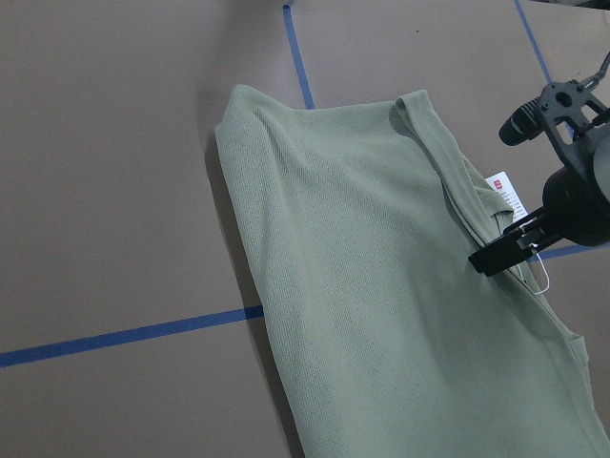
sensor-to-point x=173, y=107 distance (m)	0.431
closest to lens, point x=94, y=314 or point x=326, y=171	point x=94, y=314
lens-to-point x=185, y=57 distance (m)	0.455
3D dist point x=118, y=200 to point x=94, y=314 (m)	0.098
